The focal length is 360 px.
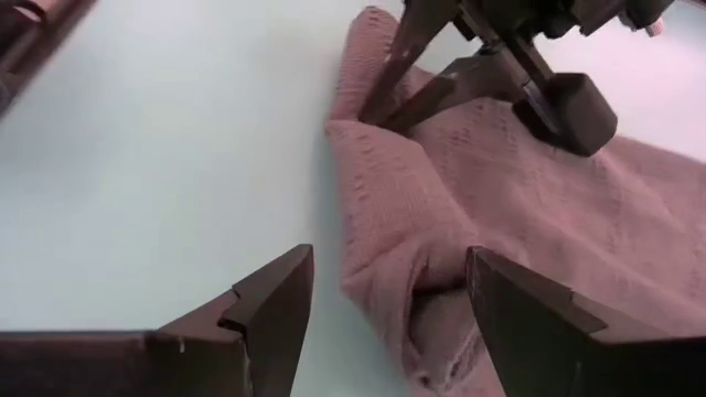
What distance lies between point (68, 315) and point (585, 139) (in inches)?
10.11

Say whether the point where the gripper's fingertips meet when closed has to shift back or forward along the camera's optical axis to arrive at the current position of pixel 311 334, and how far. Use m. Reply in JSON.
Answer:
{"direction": "forward", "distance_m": 0.066}

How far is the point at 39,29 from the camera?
219 mm

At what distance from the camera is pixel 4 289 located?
0.494ft

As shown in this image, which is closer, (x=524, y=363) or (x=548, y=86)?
(x=524, y=363)

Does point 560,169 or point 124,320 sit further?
point 560,169

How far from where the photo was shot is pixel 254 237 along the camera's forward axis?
0.194 m

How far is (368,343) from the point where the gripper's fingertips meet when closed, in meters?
0.090

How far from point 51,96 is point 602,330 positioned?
272 millimetres

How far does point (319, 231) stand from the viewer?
0.207m

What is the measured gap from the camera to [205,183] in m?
0.202

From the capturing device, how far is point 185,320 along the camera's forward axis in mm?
62

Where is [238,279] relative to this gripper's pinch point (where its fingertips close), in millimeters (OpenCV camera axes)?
(-68, 22, 71)

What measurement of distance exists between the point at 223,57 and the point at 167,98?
0.184 ft

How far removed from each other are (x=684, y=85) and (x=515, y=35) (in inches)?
12.76

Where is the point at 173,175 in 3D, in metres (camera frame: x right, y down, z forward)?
(-0.101, -0.014, 0.200)

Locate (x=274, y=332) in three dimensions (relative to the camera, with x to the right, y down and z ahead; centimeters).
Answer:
(-1.6, 2.7, 7.1)

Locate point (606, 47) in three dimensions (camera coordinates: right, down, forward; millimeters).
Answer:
(268, -161, 375)

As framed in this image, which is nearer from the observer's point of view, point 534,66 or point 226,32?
point 534,66

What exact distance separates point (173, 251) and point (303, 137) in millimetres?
108

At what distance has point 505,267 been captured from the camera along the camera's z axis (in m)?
0.086

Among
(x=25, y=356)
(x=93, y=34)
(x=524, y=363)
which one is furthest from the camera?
(x=93, y=34)

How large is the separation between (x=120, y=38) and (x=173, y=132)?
0.089 metres

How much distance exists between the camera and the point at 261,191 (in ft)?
0.689

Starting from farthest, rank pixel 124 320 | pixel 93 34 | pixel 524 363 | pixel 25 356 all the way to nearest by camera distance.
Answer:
pixel 93 34, pixel 124 320, pixel 524 363, pixel 25 356

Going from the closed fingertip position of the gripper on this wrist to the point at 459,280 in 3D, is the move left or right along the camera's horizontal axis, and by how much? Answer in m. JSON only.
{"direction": "right", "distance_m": 0.033}

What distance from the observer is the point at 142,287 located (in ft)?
0.544
